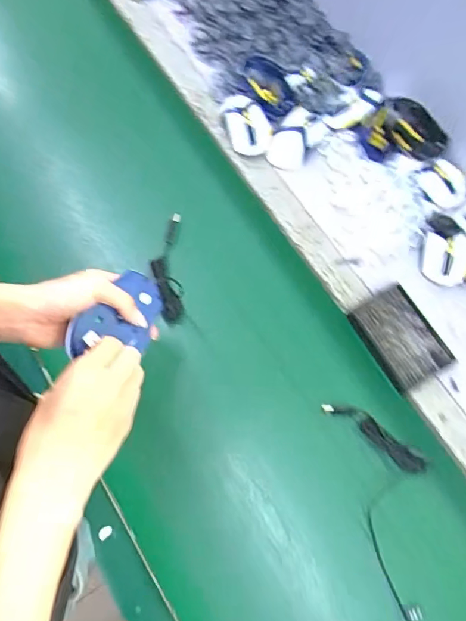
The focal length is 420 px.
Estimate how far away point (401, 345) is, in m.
0.592
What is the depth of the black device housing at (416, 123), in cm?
67.1
